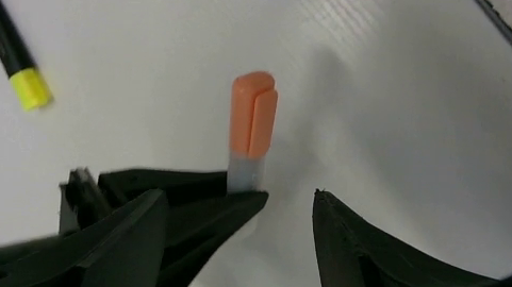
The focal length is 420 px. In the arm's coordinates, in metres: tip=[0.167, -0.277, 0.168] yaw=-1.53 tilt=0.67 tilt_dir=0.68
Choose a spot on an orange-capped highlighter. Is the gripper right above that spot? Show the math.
Orange-capped highlighter: pixel (254, 95)
Going straight down, the gripper lands at: (344, 102)
Gap right in the image: about -0.020 m
Gap up in the image: about 0.024 m
Image right, in the arm's axes = (cos(yaw), sin(yaw)) = (cos(-1.53), sin(-1.53)) = (0.041, -0.999)
Image up, in the arm's axes = (-sin(yaw), cos(yaw)) = (0.999, 0.041)
Move = gap right * image right + gap up * image up = -0.020 * (0.041, -0.999) + 0.024 * (0.999, 0.041) = (0.023, 0.021) m
Goal = tip + move = (0.167, -0.277) + (0.023, 0.021) = (0.190, -0.256) m
Length of the move = sqrt(0.023^2 + 0.021^2) = 0.031 m
Lined up (within 0.02 m)? 0.031 >= 0.02, so no
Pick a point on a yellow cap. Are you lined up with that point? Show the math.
Yellow cap: pixel (32, 89)
Going straight down, the gripper lands at: (344, 102)
Gap right in the image: about -0.274 m
Gap up in the image: about -0.007 m, ignoring height (the point only appears above the landing spot because of the viewpoint)
Image right, in the arm's axes = (cos(yaw), sin(yaw)) = (cos(-1.53), sin(-1.53)) = (0.041, -0.999)
Image up, in the arm's axes = (-sin(yaw), cos(yaw)) = (0.999, 0.041)
Move = gap right * image right + gap up * image up = -0.274 * (0.041, -0.999) + (-0.007) * (0.999, 0.041) = (-0.018, 0.273) m
Goal = tip + move = (0.167, -0.277) + (-0.018, 0.273) = (0.149, -0.004) m
Length of the move = sqrt((-0.018)^2 + 0.273^2) = 0.274 m
Lined up (within 0.02 m)? 0.274 >= 0.02, so no
